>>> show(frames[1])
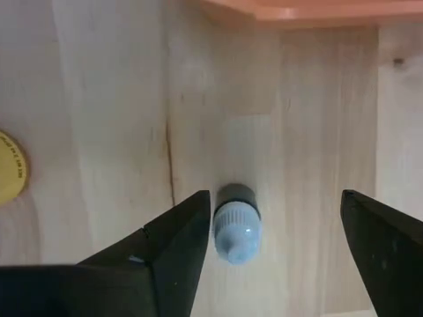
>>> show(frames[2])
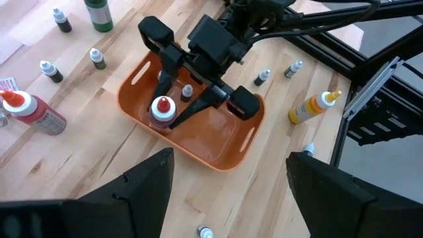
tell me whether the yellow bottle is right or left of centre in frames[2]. right
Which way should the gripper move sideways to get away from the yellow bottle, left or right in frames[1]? right
